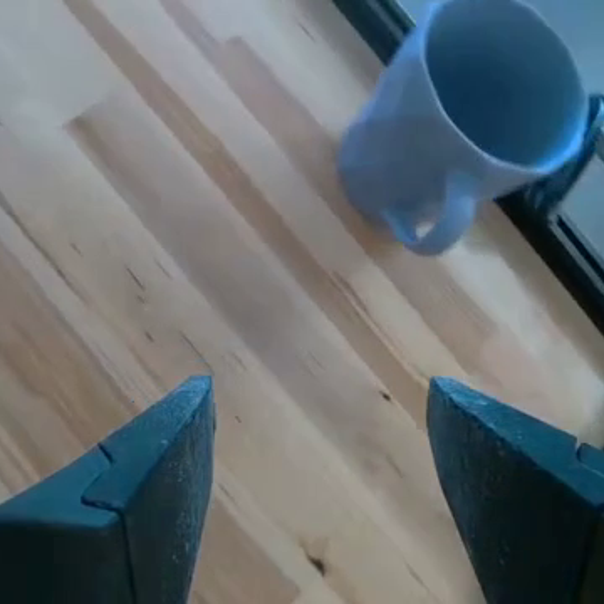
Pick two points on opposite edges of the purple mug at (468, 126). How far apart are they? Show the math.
Actual span ~ 8.1 cm
Endpoints: (388, 65), (537, 180)
Apparent span = sqrt((537 - 388)**2 + (180 - 65)**2) = 188 px
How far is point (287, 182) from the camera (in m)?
0.30
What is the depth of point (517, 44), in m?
0.26
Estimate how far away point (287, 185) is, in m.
0.30
